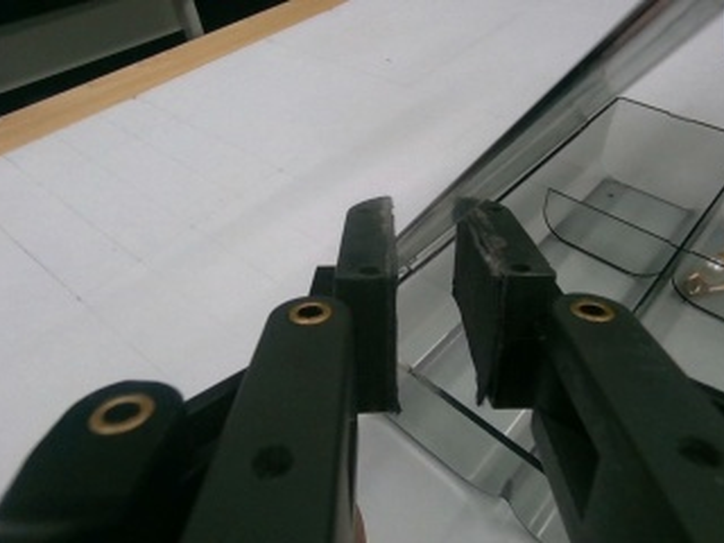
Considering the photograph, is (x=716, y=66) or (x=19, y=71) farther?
(x=19, y=71)

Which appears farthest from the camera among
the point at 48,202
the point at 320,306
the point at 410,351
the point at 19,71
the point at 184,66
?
the point at 19,71

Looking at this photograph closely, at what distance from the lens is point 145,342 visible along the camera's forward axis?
21.0 cm

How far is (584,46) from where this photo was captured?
368 mm

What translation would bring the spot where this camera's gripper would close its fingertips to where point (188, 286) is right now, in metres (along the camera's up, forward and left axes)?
(-0.011, 0.123, 0.091)

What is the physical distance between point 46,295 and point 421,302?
0.563 ft

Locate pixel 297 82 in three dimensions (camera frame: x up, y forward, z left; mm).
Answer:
(137, 361, 46)

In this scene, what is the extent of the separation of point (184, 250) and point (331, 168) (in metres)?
0.093

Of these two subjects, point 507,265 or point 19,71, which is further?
point 19,71

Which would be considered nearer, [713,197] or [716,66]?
[713,197]

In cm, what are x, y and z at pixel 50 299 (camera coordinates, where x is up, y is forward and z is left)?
(-1.3, 23.2, 14.0)

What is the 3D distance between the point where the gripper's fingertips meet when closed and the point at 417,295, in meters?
0.108

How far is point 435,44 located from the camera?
0.390m

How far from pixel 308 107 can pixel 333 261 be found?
149mm

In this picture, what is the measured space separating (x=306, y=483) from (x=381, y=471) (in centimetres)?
12.4

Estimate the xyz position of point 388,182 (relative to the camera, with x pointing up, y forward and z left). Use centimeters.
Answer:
(4.9, 27.1, -1.5)

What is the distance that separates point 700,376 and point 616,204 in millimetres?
101

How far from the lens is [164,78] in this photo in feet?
1.360

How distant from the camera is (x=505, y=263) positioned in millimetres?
82

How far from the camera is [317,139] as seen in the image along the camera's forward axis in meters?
0.307

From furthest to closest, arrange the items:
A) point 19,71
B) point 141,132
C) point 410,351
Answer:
point 19,71
point 141,132
point 410,351

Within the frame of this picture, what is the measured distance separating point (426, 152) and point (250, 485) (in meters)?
0.261

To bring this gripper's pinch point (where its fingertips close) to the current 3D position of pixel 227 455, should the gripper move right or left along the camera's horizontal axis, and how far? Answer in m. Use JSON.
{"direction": "left", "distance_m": 0.027}

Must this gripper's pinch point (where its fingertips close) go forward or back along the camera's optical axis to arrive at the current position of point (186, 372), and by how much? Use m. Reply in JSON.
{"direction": "forward", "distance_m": 0.091}

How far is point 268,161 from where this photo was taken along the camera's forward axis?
0.965 ft

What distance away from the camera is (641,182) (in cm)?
25.1

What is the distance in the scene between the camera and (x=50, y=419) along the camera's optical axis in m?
0.190
